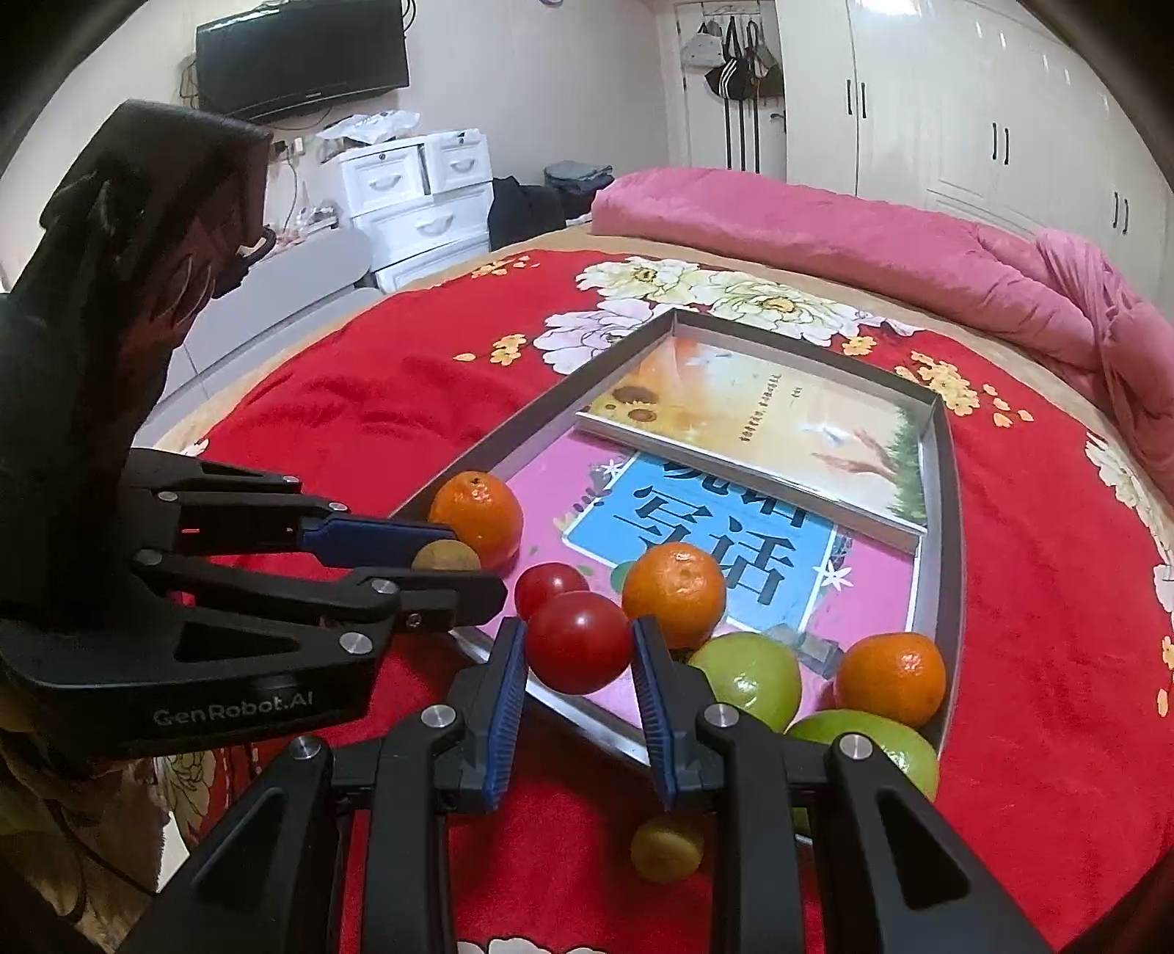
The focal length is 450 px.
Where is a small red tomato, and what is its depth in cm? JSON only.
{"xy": [580, 643], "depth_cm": 10.4}
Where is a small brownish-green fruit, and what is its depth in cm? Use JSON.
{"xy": [442, 555], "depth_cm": 14.6}
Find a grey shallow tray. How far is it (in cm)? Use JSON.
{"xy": [935, 544], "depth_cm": 17.2}
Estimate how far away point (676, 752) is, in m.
0.071
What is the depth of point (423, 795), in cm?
5.8
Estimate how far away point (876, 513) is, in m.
0.186
